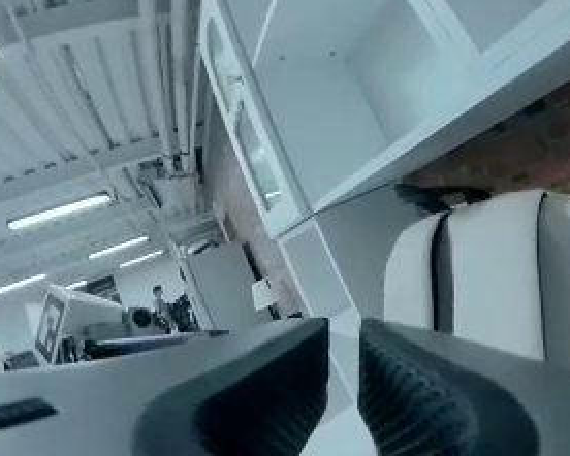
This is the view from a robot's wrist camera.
Q1. Tell which is farther away: the point at (308,42) or the point at (106,25). Answer in a sentence.
A1. My answer is the point at (106,25).

Q2. Tell me the distance from the viewpoint to the point at (143,329). Tell me briefly.
A2. 0.29 meters from the camera.

Q3. Tell me the distance from the viewpoint to the point at (513,48). Answer in a sentence.
A3. Its depth is about 0.15 meters.

